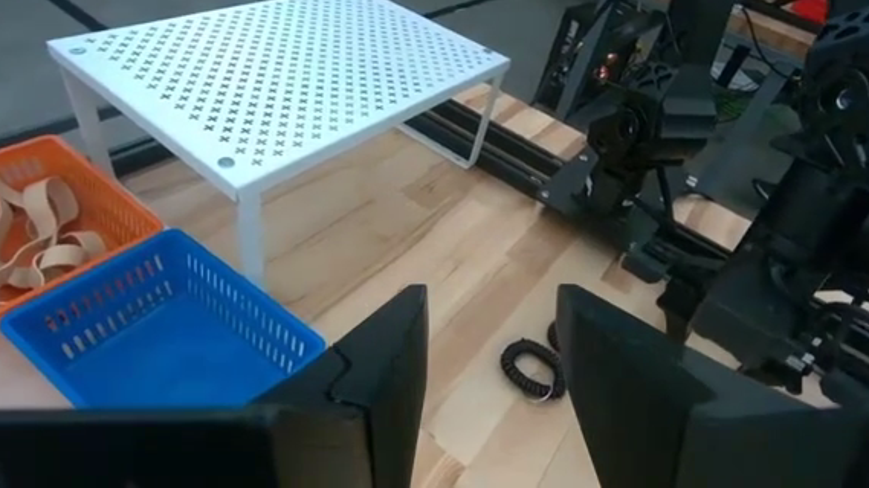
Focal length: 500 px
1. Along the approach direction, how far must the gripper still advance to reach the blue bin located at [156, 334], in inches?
8.1 inches
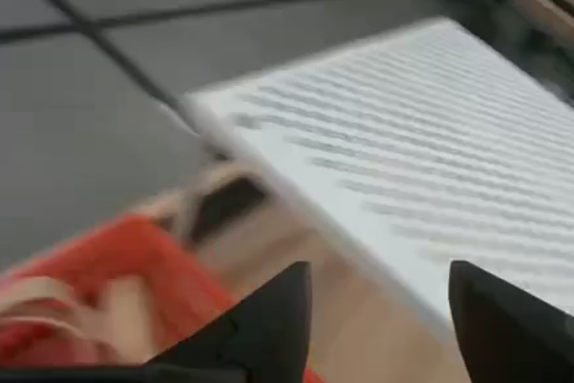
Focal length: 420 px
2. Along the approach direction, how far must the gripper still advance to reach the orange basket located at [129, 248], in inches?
4.3 inches
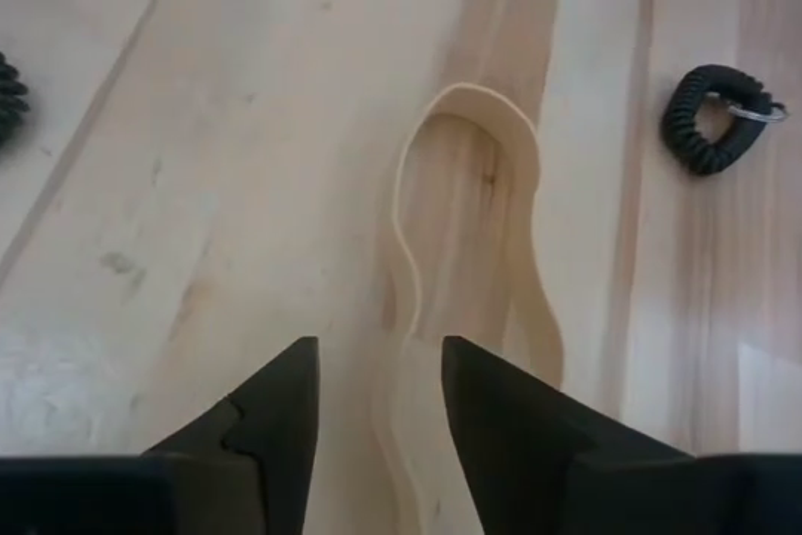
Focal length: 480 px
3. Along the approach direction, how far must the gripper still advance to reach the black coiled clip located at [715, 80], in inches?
4.3 inches
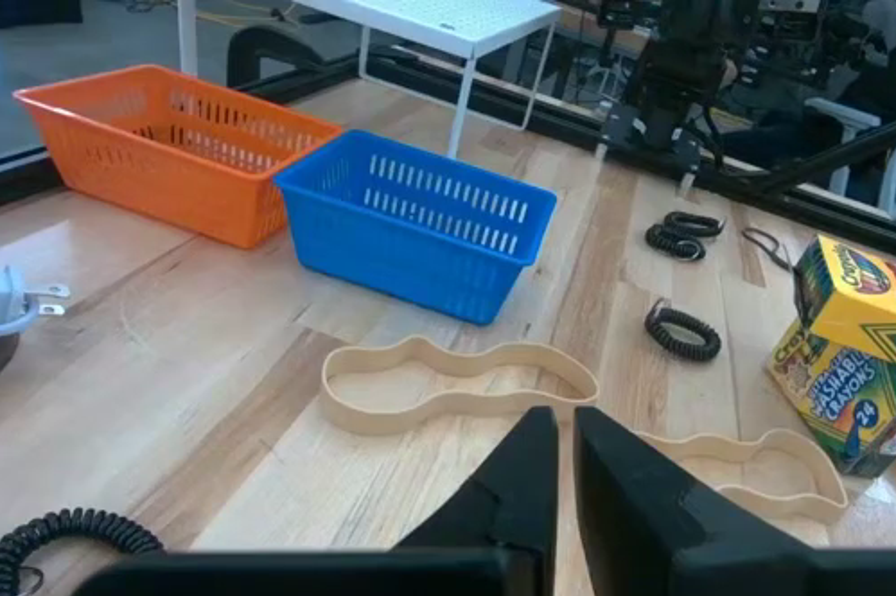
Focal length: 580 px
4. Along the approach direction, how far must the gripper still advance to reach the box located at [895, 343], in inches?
6.9 inches
